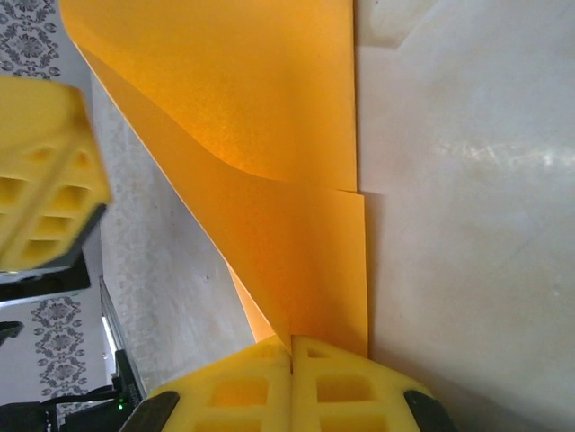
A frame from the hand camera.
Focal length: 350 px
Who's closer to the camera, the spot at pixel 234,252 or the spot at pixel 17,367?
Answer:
the spot at pixel 234,252
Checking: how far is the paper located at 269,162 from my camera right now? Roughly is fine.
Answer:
about 87 millimetres
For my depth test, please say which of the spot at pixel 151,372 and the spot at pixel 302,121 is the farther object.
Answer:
the spot at pixel 151,372
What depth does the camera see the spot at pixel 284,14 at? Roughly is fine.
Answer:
about 81 millimetres
